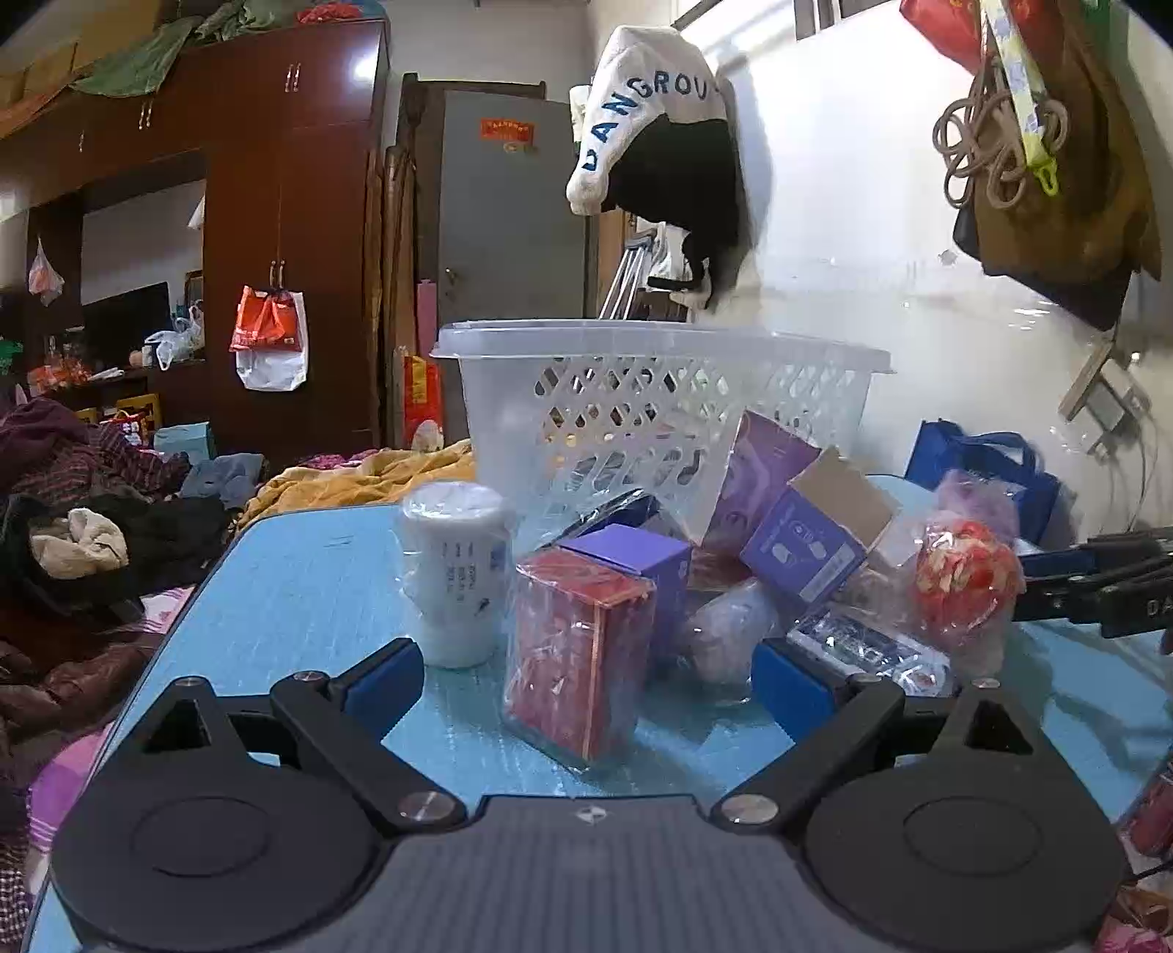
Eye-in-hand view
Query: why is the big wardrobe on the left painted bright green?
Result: it isn't green, the wardrobe is a dark reddish brown.
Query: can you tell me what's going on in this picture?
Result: a two-jawed gripper is held over a table with a bunch of small wrapped items and boxes in front of a plastic basket, in a cluttered room.
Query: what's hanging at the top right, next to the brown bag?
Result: a coiled brown cord or rope
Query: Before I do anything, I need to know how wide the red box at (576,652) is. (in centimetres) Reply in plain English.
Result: Around 4.4 centimetres, I'd say.
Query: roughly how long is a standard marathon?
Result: about 42 km
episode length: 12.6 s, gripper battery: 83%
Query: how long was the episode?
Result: the episode was 12.6 s long.
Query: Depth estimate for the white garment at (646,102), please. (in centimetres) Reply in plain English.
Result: Roughly 103.3 centimetres.
